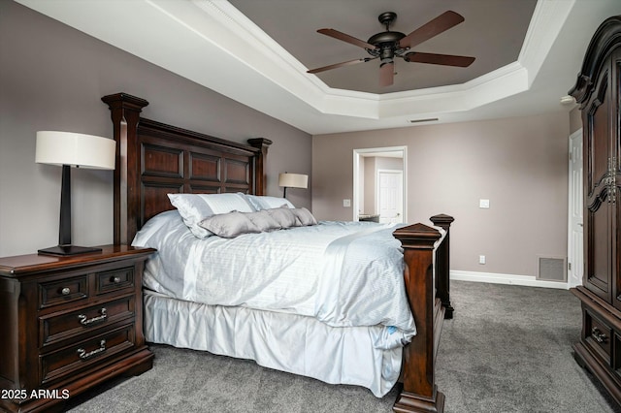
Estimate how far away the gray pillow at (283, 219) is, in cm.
315.3
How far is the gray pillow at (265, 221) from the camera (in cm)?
281.1
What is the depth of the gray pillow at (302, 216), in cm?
351.9
